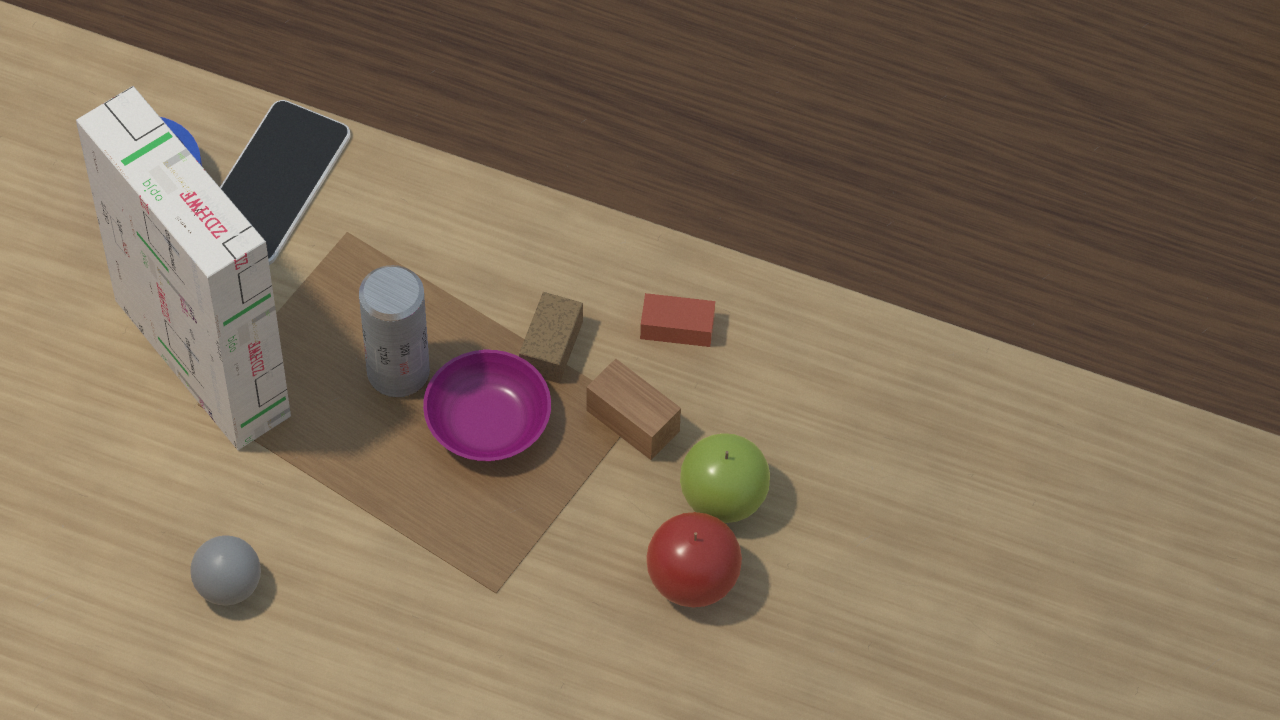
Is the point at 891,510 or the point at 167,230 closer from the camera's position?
the point at 167,230

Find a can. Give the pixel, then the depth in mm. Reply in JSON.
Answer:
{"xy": [394, 330], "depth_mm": 2875}

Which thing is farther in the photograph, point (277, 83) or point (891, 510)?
point (277, 83)

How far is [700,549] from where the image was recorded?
282.9 centimetres

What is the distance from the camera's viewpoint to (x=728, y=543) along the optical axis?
2.842 metres

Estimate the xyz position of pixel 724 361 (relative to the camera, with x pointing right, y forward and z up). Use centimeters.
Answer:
(7.2, 299.9, -0.1)

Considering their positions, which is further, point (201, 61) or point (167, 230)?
point (201, 61)

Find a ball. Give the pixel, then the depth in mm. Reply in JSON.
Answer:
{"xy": [225, 570], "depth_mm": 2832}

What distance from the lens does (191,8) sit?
3999 millimetres

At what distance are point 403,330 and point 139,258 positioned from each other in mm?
221

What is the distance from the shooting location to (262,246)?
2727mm

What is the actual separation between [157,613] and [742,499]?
485mm

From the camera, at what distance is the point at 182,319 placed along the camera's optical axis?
2852 mm

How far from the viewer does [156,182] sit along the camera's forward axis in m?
2.750

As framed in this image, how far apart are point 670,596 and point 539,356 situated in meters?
0.249

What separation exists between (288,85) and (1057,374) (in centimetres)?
125.1

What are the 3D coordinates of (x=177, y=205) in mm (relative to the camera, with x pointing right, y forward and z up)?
(-359, 2740, 120)

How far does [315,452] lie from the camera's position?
9.669 feet

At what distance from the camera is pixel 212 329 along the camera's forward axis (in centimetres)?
278.7
